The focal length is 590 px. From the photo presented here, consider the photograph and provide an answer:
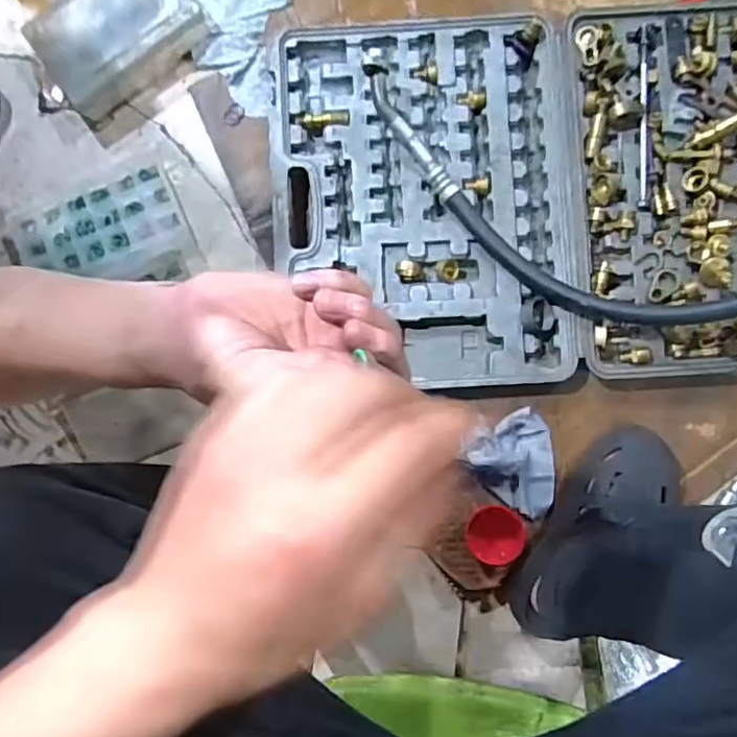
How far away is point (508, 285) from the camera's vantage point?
70.3cm

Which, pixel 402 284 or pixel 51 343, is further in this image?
pixel 402 284

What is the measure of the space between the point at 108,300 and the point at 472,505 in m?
0.497

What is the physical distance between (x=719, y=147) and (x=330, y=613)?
2.429 feet

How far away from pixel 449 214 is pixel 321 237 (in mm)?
157

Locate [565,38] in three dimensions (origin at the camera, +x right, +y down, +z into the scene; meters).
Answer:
(0.242, -0.401, 0.743)

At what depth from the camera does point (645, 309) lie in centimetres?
64.2

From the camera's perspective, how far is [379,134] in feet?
2.472

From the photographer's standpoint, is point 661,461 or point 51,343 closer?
point 51,343

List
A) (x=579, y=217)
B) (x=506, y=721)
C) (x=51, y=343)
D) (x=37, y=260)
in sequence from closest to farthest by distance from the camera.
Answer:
(x=51, y=343), (x=506, y=721), (x=579, y=217), (x=37, y=260)

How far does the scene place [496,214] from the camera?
2.392 ft

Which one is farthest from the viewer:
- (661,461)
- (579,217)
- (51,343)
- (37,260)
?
(37,260)

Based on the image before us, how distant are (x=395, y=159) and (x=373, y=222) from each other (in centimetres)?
9.5

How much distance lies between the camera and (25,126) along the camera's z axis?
0.823 m

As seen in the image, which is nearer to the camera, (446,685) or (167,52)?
(446,685)

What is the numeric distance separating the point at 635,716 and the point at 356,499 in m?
0.295

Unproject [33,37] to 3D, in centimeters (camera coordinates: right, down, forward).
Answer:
(-41.7, -41.2, 81.2)

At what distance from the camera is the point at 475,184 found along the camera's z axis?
0.733m

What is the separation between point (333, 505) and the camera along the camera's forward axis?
16.0 centimetres

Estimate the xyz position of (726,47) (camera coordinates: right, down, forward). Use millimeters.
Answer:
(438, -390, 729)

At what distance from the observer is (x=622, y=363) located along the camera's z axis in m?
0.678

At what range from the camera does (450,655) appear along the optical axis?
2.234 ft

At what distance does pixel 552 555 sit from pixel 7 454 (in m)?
0.667
